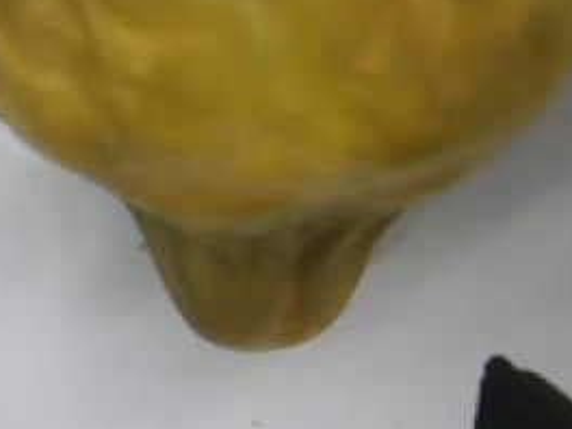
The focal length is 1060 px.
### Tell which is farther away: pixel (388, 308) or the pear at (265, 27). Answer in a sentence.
Of the pair pixel (388, 308) and the pear at (265, 27), the one farther out is pixel (388, 308).

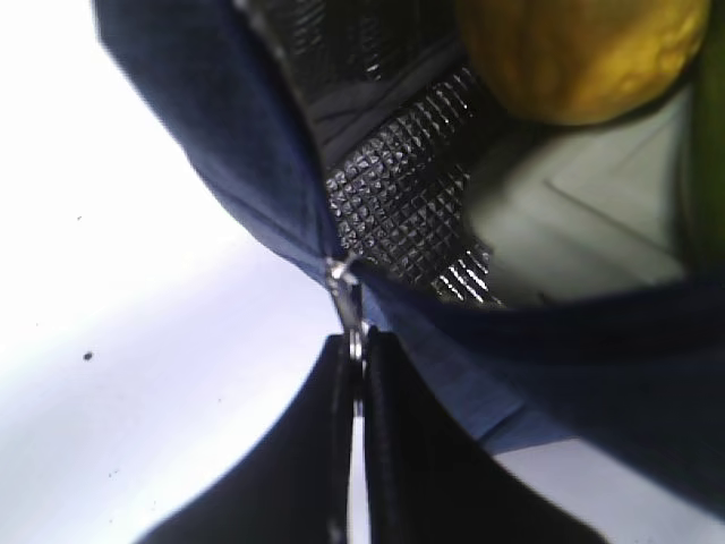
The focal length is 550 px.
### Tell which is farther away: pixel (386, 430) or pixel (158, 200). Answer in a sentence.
Of the pair pixel (386, 430) and pixel (158, 200), the one farther out is pixel (158, 200).

